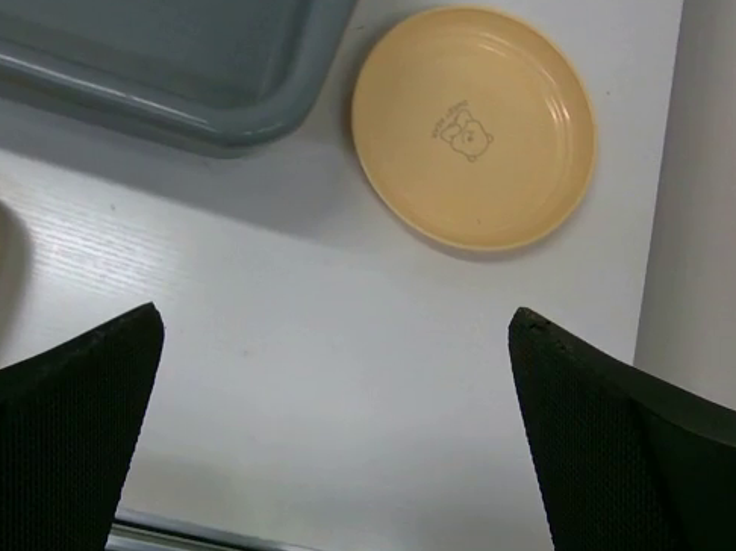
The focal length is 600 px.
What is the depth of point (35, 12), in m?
0.431
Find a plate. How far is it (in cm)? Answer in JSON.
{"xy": [473, 120], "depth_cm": 47.9}
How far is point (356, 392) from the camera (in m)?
0.430
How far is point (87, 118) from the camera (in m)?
0.423
